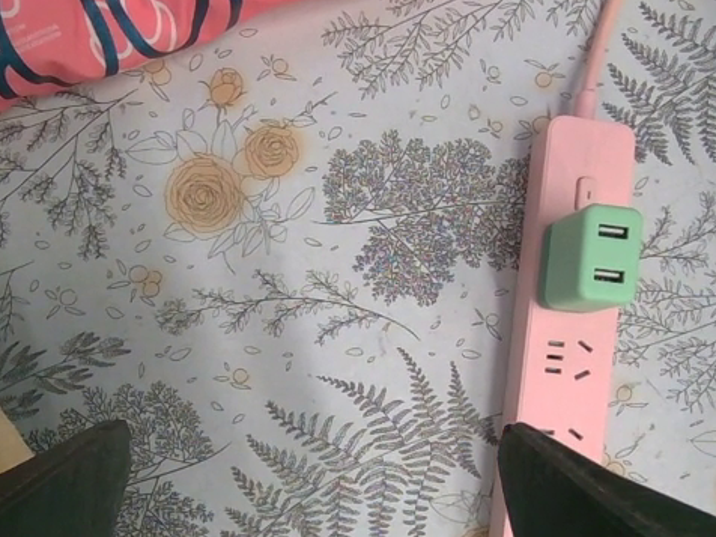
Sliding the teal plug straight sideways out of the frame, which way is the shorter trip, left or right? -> Right.
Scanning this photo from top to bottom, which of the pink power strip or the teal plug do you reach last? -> The teal plug.
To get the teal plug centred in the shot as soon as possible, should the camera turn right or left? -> Right.
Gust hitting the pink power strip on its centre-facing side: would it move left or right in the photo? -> Right.
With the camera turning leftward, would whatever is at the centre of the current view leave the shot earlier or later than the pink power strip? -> Later.
